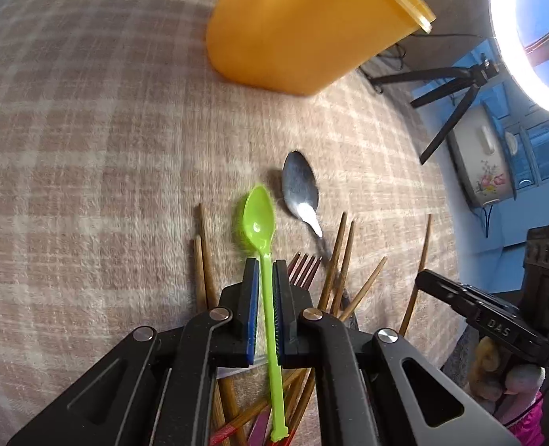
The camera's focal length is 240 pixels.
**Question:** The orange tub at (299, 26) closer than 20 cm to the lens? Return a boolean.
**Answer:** true

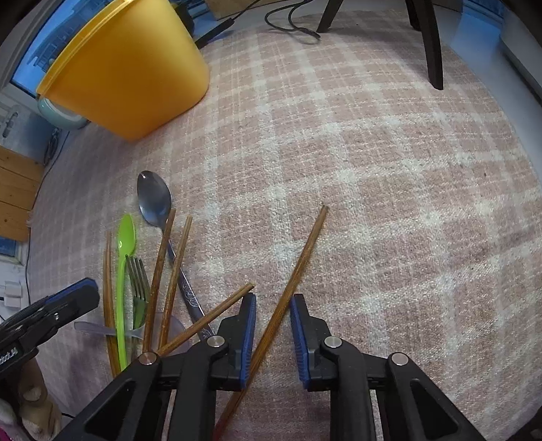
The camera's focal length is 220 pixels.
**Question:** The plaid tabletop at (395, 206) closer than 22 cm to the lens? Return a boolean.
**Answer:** true

